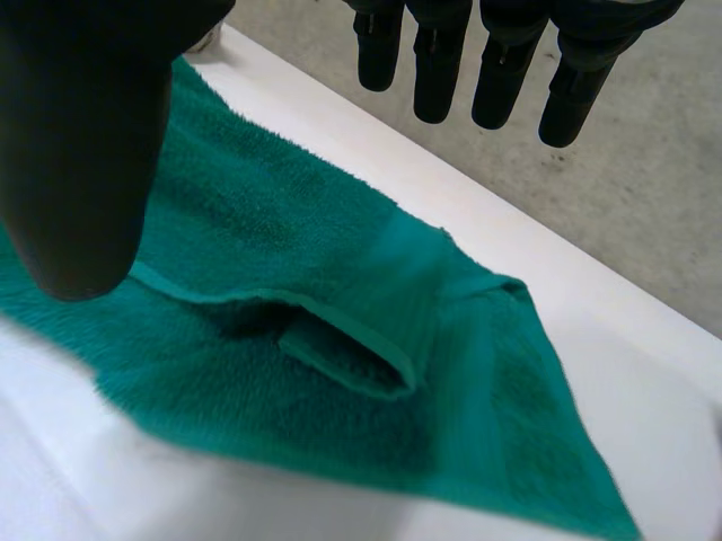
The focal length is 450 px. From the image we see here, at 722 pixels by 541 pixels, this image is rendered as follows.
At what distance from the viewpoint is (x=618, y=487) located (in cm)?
23.0

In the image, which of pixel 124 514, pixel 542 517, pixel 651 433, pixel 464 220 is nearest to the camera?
pixel 124 514

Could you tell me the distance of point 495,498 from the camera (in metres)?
0.192

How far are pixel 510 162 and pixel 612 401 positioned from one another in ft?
1.162

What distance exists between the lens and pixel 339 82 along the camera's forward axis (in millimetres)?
664

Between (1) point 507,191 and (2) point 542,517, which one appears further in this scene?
(1) point 507,191

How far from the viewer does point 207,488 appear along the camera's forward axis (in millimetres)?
151

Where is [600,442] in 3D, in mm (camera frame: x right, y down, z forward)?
(139, 101, 252)

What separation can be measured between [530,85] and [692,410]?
381mm

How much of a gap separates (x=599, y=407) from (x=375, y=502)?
7.12 inches

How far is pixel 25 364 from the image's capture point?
158 millimetres

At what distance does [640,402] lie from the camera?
0.988ft

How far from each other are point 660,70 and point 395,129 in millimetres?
312

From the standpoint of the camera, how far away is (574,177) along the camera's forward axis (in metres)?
0.527

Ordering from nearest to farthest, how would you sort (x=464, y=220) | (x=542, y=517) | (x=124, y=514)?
(x=124, y=514), (x=542, y=517), (x=464, y=220)

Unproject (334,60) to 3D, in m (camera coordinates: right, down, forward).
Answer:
(-0.034, -0.310, 0.663)

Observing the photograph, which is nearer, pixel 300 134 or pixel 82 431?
pixel 82 431

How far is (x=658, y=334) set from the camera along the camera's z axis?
0.417 m

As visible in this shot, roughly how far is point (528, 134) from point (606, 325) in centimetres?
26.8

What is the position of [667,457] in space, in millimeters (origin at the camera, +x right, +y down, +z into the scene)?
(187, 115, 265)

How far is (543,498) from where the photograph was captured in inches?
7.91

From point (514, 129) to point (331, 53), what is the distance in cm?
30.0
